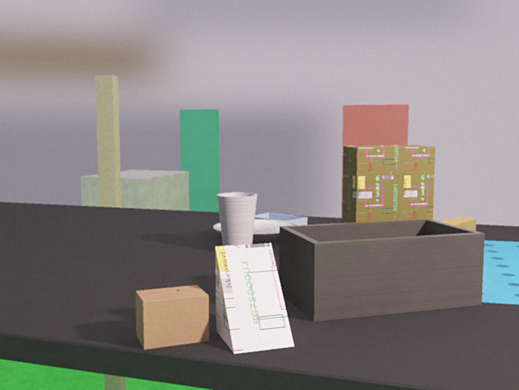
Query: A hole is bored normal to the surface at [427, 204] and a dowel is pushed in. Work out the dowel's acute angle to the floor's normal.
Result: 90 degrees
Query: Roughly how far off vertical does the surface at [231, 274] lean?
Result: 37 degrees
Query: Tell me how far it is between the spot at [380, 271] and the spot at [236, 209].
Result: 369 mm
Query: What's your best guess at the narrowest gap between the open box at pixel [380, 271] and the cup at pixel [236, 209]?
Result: 235 mm
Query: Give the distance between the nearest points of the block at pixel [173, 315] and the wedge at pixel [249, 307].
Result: 15 mm
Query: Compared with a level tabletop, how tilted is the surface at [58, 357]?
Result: 90 degrees
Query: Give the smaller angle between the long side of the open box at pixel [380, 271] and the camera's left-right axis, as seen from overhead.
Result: 17 degrees
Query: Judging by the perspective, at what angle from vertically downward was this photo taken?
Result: 83 degrees
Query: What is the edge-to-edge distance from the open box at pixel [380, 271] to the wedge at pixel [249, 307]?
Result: 49 mm
